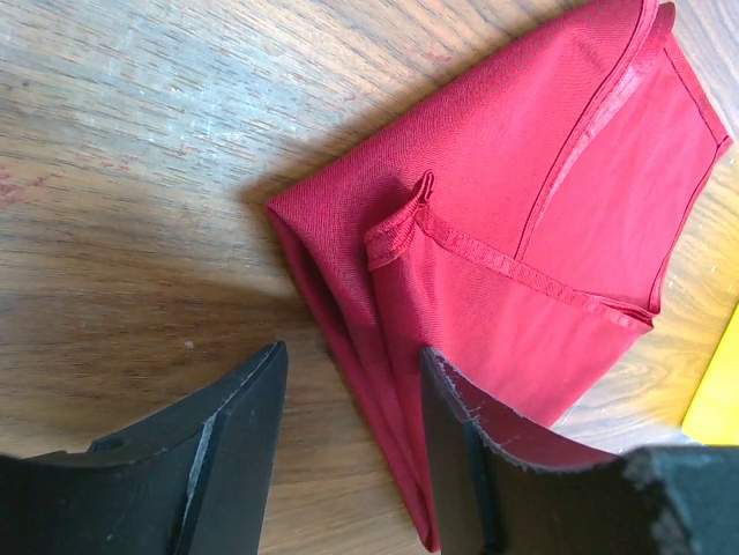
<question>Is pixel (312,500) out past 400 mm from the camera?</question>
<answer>no</answer>
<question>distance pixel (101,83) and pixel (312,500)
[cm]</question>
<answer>17.1 cm</answer>
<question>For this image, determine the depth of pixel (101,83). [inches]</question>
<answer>4.0 in</answer>
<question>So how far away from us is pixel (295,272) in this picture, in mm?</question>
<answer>144 mm</answer>
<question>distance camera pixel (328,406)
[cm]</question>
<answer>18.0 cm</answer>
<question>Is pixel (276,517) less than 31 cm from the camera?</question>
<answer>yes</answer>
